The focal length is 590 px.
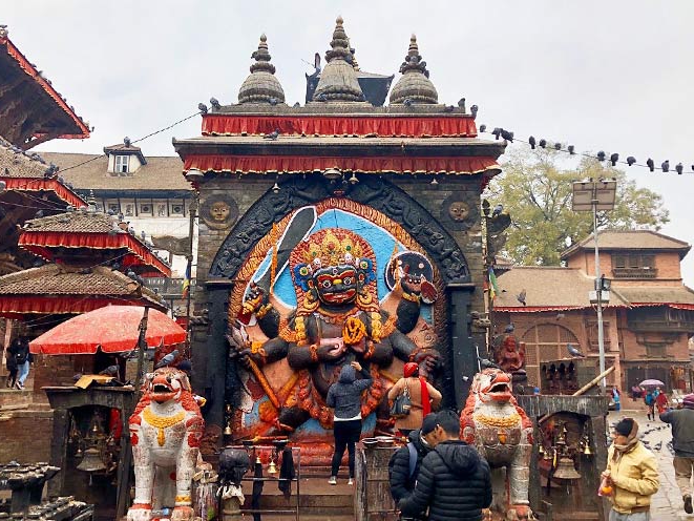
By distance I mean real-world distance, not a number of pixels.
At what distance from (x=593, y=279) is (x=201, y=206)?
2442 cm

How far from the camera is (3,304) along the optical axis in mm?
12936

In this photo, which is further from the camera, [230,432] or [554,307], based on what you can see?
[554,307]

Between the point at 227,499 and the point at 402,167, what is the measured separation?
23.4 feet

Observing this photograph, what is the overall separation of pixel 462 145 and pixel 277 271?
14.4 ft

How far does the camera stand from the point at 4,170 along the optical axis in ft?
57.4

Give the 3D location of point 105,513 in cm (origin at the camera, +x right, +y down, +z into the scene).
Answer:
(-344, 359, 832)

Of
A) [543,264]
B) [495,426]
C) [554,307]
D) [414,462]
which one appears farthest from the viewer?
[543,264]

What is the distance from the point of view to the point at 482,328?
1126cm

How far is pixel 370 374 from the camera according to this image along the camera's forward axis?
10.8 metres

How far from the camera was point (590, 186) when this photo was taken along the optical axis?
21.6 meters

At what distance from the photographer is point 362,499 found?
271 inches

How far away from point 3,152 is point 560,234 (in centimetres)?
2932

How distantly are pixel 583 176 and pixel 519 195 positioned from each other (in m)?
3.84

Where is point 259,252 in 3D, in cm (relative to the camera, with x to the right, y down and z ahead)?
(-172, -16, 1154)

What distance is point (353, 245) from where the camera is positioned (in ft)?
38.1

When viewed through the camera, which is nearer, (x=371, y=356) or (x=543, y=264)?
(x=371, y=356)

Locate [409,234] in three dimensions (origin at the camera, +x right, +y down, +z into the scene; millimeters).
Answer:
(1255, -513, 11719)

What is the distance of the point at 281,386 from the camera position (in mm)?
10979

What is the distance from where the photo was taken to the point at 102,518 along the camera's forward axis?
8164 millimetres

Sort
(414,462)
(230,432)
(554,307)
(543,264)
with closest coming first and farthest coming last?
1. (414,462)
2. (230,432)
3. (554,307)
4. (543,264)

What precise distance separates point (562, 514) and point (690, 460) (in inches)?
86.5

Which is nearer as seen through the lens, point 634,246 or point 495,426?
point 495,426
